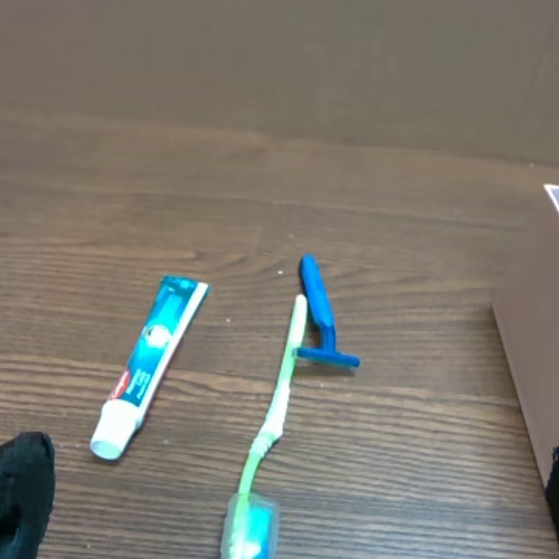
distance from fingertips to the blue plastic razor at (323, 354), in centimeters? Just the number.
22.0
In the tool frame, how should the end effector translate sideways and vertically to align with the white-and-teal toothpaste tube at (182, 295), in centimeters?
left by 8.4, then down by 8.6
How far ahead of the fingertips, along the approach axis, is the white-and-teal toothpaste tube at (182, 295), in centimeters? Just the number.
23.1
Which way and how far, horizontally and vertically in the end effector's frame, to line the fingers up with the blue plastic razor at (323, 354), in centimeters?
right by 1.0, then down by 10.7
